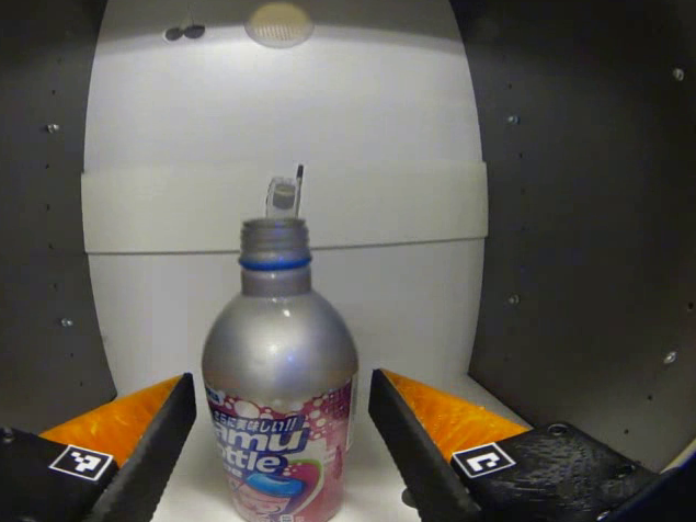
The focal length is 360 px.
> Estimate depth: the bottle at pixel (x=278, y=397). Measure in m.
0.104 metres
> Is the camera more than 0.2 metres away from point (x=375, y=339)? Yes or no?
yes
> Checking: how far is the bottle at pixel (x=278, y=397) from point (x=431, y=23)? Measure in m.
0.355 metres
